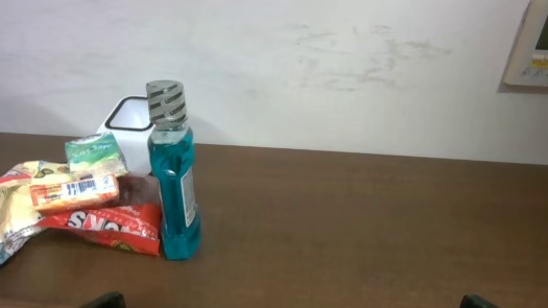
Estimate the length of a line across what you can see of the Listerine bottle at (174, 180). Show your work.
Actual size ≈ 17.6 cm
Opposite edges: (165, 81), (181, 257)
Size in the image = √((181 - 165)² + (257 - 81)²) = 177 px
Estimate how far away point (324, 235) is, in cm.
40.9
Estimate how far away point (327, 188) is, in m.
0.512
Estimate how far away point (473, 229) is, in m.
0.438
